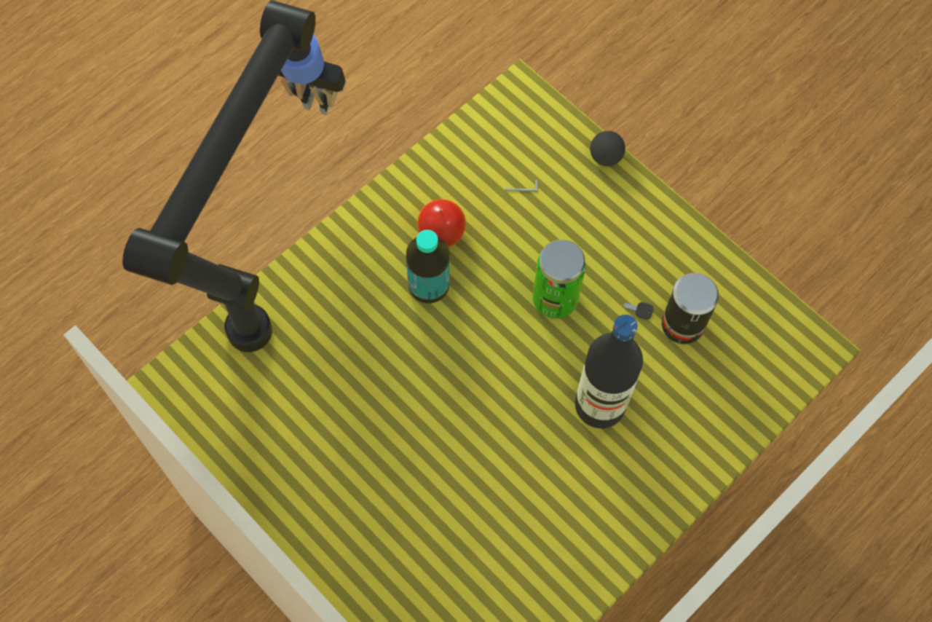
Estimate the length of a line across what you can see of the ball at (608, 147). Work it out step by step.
Physical size ≈ 5.5 cm
Opposite edges: (595, 161), (619, 136)
Size in the image = sqrt((619 - 595)^2 + (161 - 136)^2) = 35 px
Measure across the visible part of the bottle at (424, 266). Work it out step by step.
Physical size ≈ 6.2 cm
Opposite edges: (407, 267), (449, 265)
Size in the image = sqrt((449 - 407)^2 + (267 - 265)^2) = 42 px
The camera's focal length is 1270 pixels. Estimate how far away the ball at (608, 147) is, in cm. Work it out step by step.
Depth = focal length * physical size / size in the image = 1270 * 5.5 / 35 = 199.6 cm
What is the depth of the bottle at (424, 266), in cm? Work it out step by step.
Depth = focal length * physical size / size in the image = 1270 * 6.2 / 42 = 187.5 cm
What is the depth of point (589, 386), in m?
1.749
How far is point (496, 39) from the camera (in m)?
3.011
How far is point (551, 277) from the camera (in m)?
1.815
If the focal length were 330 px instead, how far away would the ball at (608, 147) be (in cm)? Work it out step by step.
Depth = focal length * physical size / size in the image = 330 * 5.5 / 35 = 51.9 cm
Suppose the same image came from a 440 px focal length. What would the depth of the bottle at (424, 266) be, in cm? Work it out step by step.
Depth = focal length * physical size / size in the image = 440 * 6.2 / 42 = 65.0 cm
